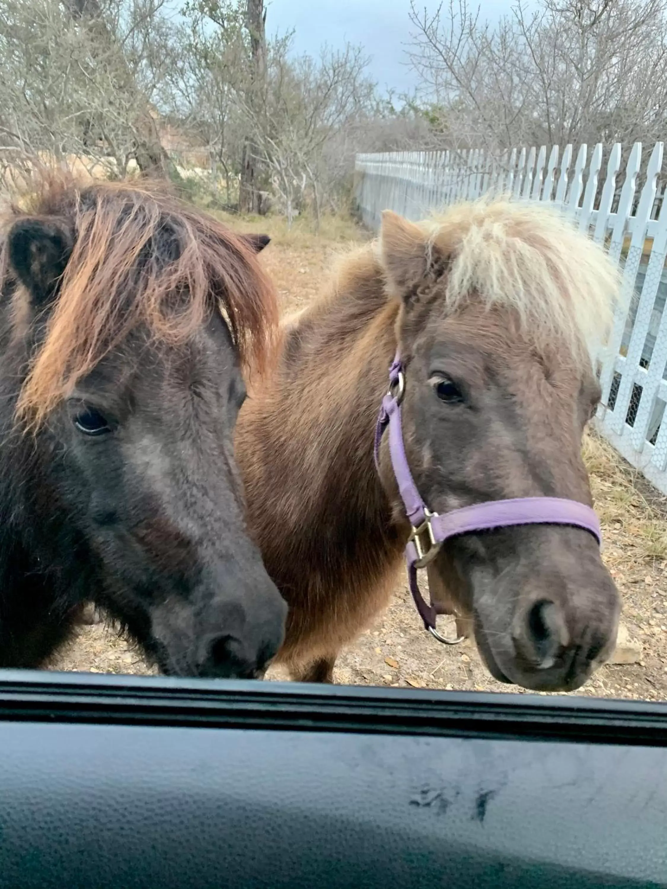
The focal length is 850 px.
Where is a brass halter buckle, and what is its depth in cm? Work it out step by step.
Pixel: (425, 540)
Edges: (423, 567), (427, 507)
Size in pixels = √((427 − 423)² + (567 − 507)²) = 60 px
Actual size ≈ 5.1 cm
Depth = focal length × actual size ÷ size in pixels = 850 × 5.1 ÷ 60 = 72.2 cm
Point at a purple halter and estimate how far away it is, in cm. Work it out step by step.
Pixel: (463, 516)
Edges: (375, 447), (599, 540)
Size in pixels = √((599 − 375)² + (540 − 447)²) = 243 px
Actual size ≈ 19.6 cm
Depth = focal length × actual size ÷ size in pixels = 850 × 19.6 ÷ 243 = 68.6 cm
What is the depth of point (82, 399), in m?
0.638
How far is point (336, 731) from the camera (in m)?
0.447
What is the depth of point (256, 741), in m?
0.442
